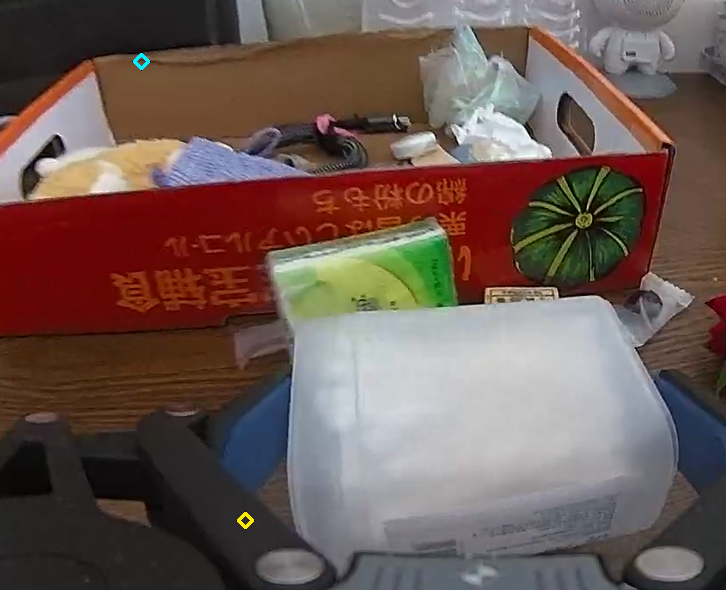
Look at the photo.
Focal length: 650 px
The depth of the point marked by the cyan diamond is 43 cm.
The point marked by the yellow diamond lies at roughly 7 cm from the camera.
